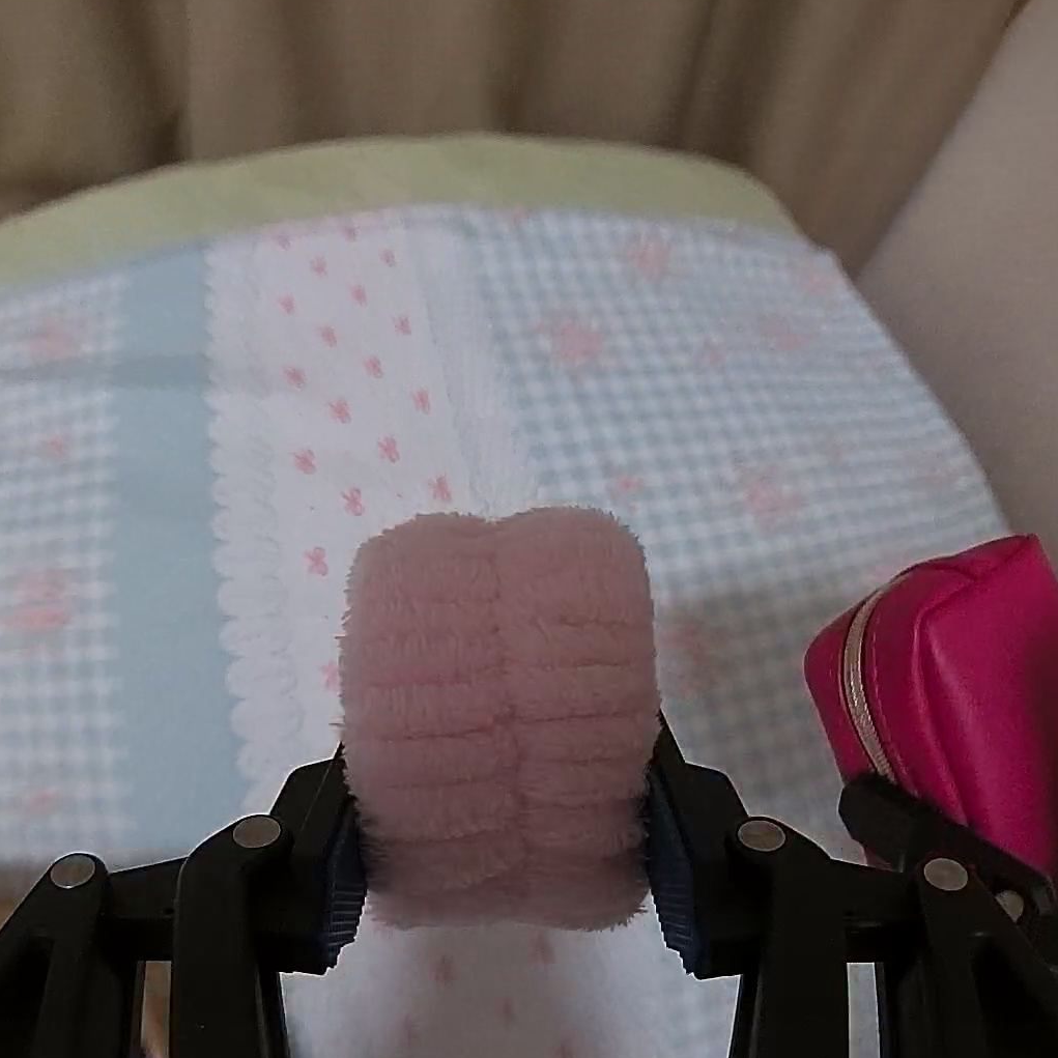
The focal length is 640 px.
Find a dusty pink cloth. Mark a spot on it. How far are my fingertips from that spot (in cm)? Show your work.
Where the fingertips would meet: pixel (510, 724), depth ~ 13.1 cm
Dusty pink cloth: pixel (496, 660), depth ~ 9.1 cm
Forward = object depth - fingertip depth = 9.1 - 13.1 = -4.0 cm
Right of the fingertips ~ -0.2 cm
Down from the fingertips ~ -2.0 cm
Distance = sqrt(forward**2 + right**2 + down**2) = sqrt((-4.0)**2 + (-0.2)**2 + (-2.0)**2) = 4.5 cm
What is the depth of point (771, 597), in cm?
32.3
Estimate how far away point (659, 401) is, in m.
0.365
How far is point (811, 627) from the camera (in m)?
0.319
